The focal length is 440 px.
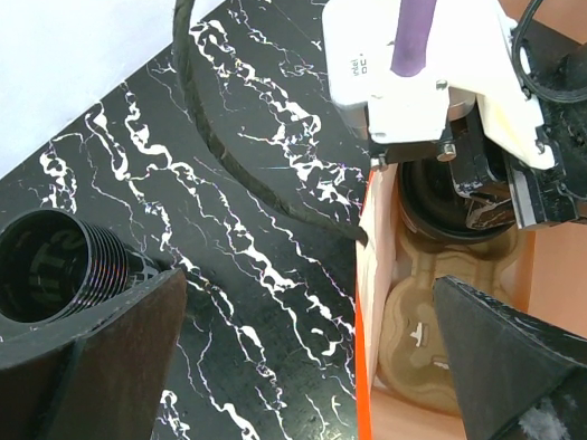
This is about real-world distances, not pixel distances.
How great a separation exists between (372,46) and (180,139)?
1.356ft

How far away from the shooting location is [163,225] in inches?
18.62

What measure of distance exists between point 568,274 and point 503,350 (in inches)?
9.14

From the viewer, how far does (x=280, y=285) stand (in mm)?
429

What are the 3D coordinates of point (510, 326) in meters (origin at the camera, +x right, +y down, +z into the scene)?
(0.048, 0.024, 0.093)

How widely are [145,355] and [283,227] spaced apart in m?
0.329

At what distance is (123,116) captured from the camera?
52.1cm

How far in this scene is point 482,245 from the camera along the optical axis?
353mm

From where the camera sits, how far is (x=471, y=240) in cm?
29.6

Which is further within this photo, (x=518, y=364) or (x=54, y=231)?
(x=54, y=231)

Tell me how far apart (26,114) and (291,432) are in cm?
43.6

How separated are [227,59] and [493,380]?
486mm

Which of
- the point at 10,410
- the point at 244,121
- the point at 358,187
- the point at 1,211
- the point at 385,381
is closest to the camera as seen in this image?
the point at 10,410

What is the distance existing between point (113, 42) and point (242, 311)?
32.6 cm

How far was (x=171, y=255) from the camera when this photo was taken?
46.2cm

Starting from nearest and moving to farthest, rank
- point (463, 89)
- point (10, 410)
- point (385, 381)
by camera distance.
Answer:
point (10, 410) → point (463, 89) → point (385, 381)

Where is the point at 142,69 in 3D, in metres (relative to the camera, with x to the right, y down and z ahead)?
(-0.181, -0.181, 0.534)

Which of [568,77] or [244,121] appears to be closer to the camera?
[568,77]

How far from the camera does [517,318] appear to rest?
0.324 feet

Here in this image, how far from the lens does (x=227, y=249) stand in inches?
17.74

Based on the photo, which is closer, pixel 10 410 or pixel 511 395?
pixel 10 410

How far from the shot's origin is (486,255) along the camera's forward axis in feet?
1.153

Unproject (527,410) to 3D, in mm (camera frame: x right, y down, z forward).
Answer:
(46, 38, 83)
